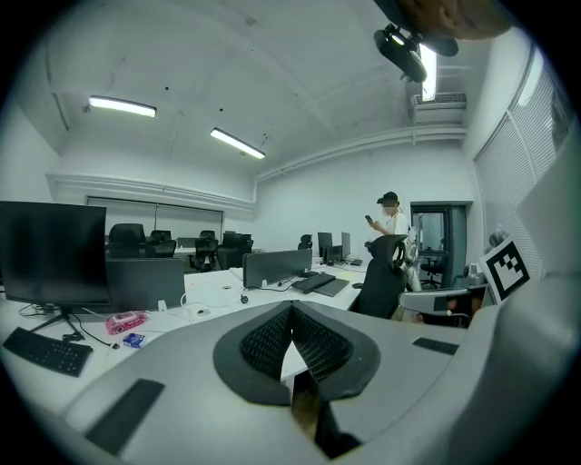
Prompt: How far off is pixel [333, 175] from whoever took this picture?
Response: 2.76 m

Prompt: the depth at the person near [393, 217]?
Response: 1.38 m

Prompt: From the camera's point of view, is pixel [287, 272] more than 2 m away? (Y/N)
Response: N

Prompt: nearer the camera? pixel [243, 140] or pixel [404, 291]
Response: pixel [404, 291]

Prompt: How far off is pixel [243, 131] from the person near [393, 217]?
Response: 3.22 m

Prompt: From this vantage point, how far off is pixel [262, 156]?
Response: 2.69 m

